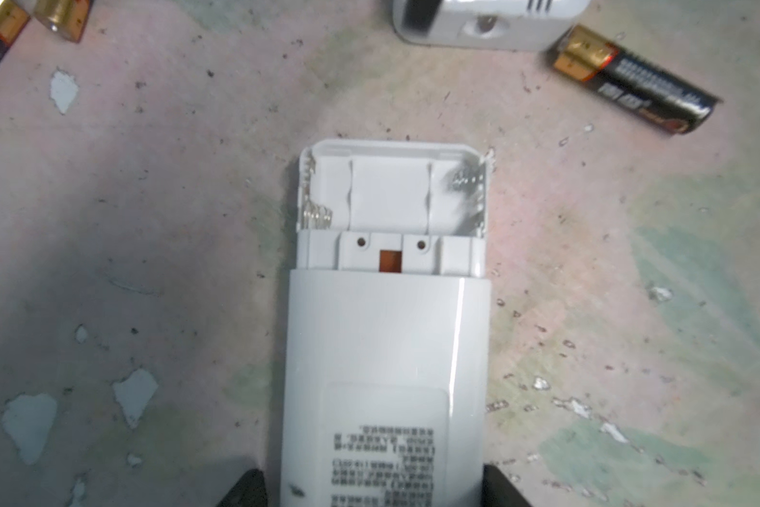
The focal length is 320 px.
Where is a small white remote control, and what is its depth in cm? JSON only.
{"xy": [383, 353], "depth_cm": 8.6}
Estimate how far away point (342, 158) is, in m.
0.097
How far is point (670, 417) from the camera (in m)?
0.096
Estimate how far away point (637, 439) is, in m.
0.096
